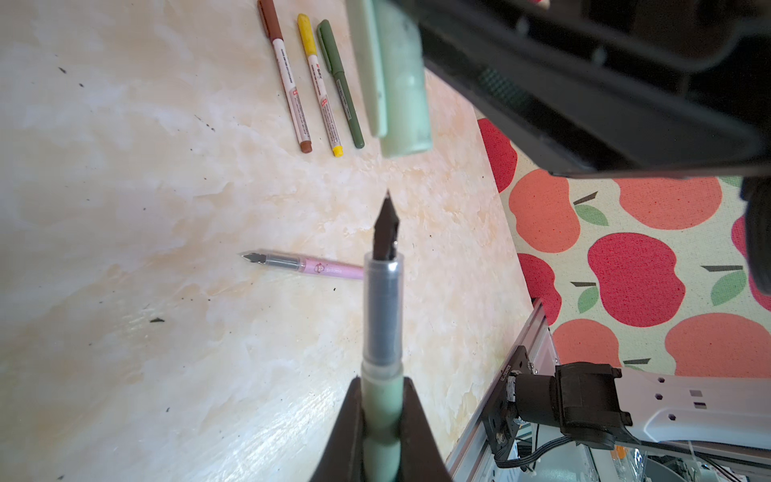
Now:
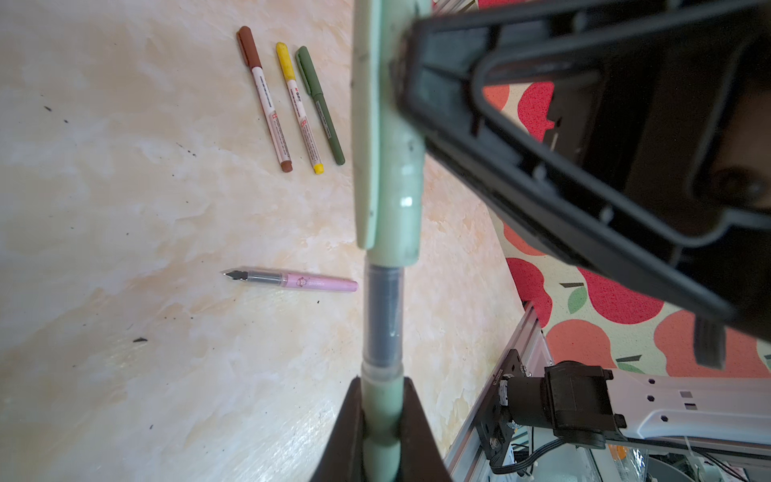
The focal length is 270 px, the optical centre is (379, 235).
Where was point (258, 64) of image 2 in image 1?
[279, 36]
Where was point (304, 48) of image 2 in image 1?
[326, 22]
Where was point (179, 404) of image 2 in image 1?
[196, 387]
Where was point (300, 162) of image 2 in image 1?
[319, 143]
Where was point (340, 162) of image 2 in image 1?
[359, 145]
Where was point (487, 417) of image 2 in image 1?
[494, 412]
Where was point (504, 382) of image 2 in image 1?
[512, 378]
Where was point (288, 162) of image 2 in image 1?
[308, 142]
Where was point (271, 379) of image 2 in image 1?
[287, 366]
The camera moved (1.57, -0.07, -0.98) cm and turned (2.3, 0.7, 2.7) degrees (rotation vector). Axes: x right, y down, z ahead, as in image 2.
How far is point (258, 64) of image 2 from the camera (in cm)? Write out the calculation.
Match in image 1: (279, 36)
Lens distortion: small, but non-square pixels can throw off triangulation
Depth ≈ 26.5 cm
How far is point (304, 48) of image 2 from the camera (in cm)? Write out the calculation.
Match in image 1: (326, 22)
Lens distortion: small, but non-square pixels can throw off triangulation
Depth ≈ 31.7 cm
